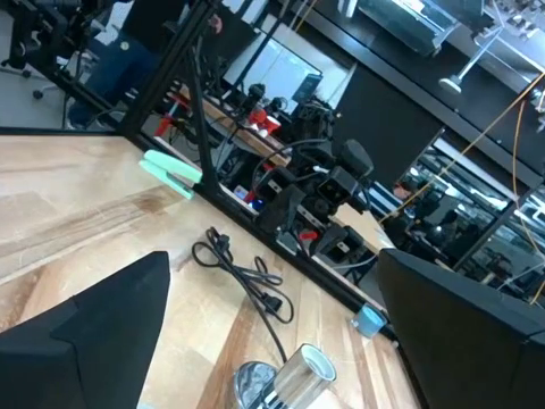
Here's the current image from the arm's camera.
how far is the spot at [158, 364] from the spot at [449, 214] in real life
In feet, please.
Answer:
12.7
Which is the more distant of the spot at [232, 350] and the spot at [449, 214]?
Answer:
spot at [449, 214]
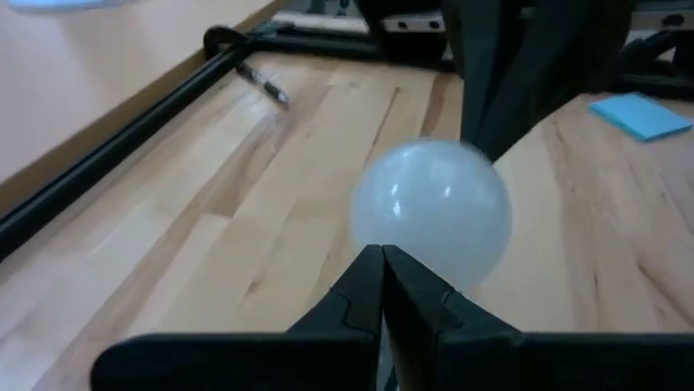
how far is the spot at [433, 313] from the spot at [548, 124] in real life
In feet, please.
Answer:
1.4
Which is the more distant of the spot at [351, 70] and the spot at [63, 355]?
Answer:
spot at [351, 70]
